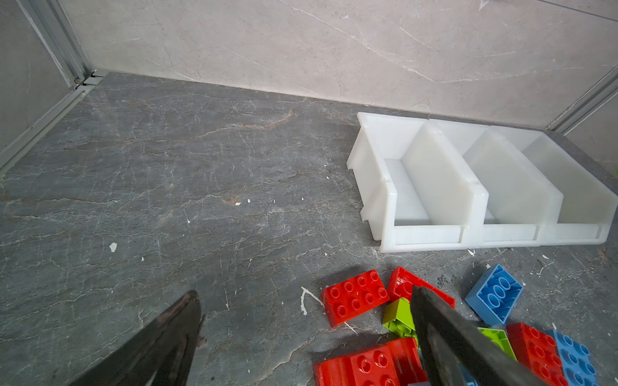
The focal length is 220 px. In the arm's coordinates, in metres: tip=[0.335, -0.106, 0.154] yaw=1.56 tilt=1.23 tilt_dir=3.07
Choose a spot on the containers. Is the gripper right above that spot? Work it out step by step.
Containers: pixel (435, 180)
Spot straight below the gripper: (280, 358)
Error right in the picture: about 0.203 m
Error up in the picture: about 0.187 m
Picture right, in the arm's axes = (cos(yaw), sin(yaw)) = (cos(1.56), sin(1.56)) = (0.011, 1.000)
Picture up, in the arm's axes = (-sin(yaw), cos(yaw)) = (-1.000, 0.011)
Move = error right * picture right + error up * picture up = 0.203 * (0.011, 1.000) + 0.187 * (-1.000, 0.011) = (-0.185, 0.205) m
New position = tip + move = (0.335, -0.106) + (-0.185, 0.205) = (0.150, 0.099) m
Length of the move = sqrt((-0.185)^2 + 0.205^2) = 0.276 m
Lined up (within 0.02 m)? 0.276 >= 0.02, so no
